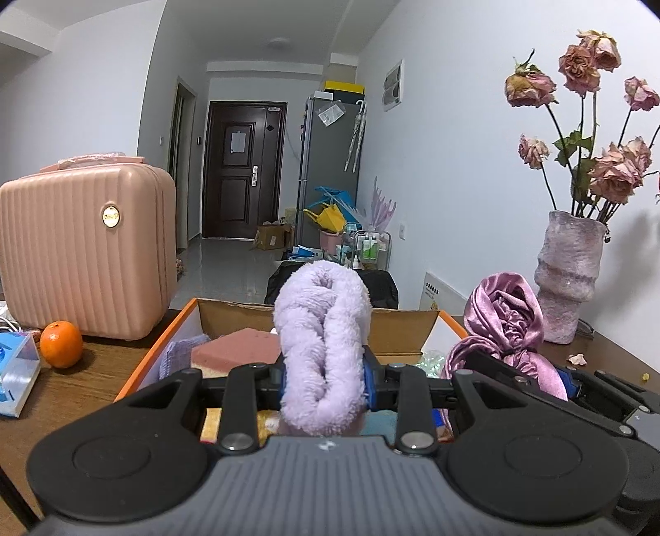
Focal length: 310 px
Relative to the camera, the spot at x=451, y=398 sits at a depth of 3.6 inches.
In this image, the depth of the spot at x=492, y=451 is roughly 2.0 inches.
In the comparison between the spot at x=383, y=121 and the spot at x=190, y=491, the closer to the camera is the spot at x=190, y=491.
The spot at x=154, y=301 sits 14.0 inches from the camera.
